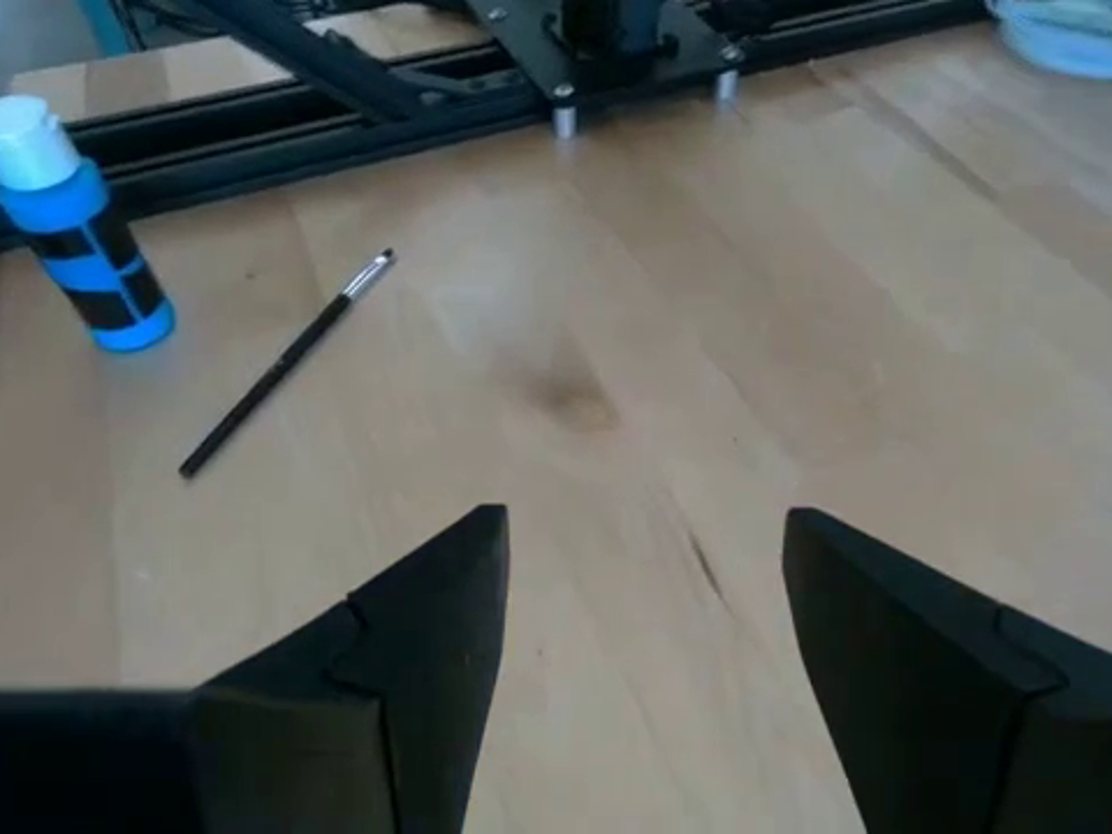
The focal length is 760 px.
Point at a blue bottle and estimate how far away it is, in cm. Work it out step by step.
Pixel: (49, 193)
Edge pixels: (33, 248), (107, 196)
Size in the image = √((107 - 33)² + (248 - 196)²) = 90 px
Actual size ≈ 3.3 cm
Distance = focal length × actual size / size in the image = 760 × 3.3 / 90 = 27.9 cm
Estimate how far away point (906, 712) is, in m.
0.07
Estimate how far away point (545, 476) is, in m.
0.28
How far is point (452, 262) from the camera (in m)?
0.36
